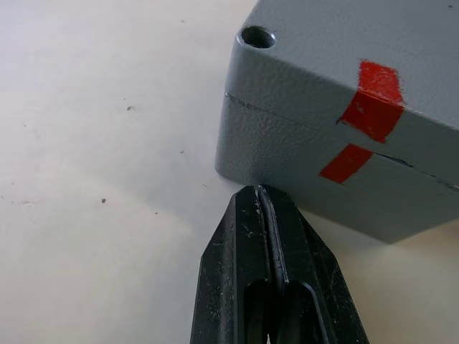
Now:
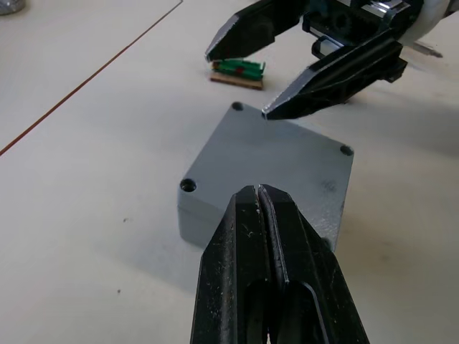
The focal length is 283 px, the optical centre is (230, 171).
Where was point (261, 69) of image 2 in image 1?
out of view
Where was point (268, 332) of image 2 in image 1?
on the gripper
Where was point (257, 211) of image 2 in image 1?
on the gripper
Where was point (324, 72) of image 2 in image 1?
out of view
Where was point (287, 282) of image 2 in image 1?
on the gripper
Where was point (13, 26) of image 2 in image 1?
out of view
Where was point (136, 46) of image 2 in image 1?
out of view
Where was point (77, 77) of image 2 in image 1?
out of view
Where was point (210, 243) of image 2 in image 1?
on the gripper
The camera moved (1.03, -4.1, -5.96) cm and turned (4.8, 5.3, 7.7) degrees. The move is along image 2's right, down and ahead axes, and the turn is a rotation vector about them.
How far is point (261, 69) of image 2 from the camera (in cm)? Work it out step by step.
Same point in image 1: out of view, so can't triangulate
Depth ~ 26.3 cm
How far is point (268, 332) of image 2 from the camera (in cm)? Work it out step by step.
Same point in image 1: it moves with the camera, so can't triangulate
Depth ~ 6.2 cm
